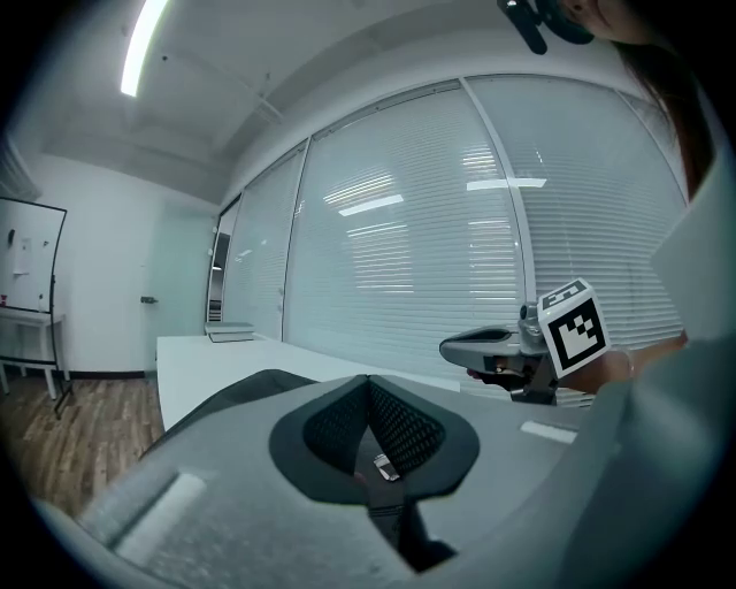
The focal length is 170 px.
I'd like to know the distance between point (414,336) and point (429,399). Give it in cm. Approximately 54.8 cm.
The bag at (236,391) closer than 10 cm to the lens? No.
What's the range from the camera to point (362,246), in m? Approximately 0.728 m.
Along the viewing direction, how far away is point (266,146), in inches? Approximately 58.4 in.
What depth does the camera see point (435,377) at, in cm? Approximately 52.7 cm.
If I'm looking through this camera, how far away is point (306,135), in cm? Approximately 108.7 cm.
